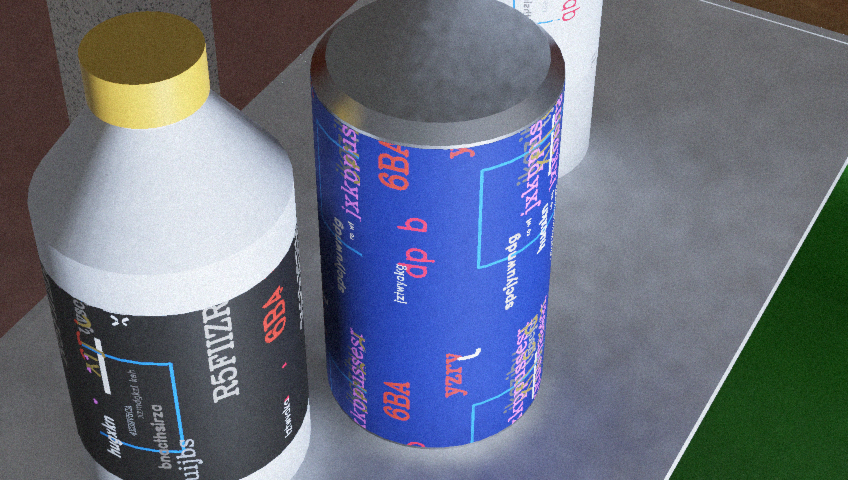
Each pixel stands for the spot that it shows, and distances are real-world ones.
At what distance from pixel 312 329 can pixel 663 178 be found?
0.465 ft

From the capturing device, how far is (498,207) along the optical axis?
0.400 meters

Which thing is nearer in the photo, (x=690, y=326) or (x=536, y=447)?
(x=536, y=447)

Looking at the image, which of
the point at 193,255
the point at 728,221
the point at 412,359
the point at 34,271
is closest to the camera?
the point at 193,255

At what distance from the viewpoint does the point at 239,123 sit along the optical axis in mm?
393

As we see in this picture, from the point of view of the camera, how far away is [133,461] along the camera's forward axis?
427 mm

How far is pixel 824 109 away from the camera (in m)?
0.585

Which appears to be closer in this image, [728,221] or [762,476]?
[728,221]

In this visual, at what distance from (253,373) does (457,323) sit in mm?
56

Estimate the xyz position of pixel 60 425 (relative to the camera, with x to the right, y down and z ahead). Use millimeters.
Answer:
(-109, 56, 470)

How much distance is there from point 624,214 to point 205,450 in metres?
0.186

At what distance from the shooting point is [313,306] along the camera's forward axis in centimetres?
50.7

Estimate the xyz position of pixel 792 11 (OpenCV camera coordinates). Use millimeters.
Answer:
(478, -296, 2034)

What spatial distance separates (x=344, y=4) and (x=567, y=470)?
227.9cm

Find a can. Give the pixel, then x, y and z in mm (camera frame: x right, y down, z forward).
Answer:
(436, 214), at (3, -6, 396)

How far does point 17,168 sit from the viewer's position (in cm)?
235.6

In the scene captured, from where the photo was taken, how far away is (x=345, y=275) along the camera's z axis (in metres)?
0.426

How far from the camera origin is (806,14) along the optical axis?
2021mm
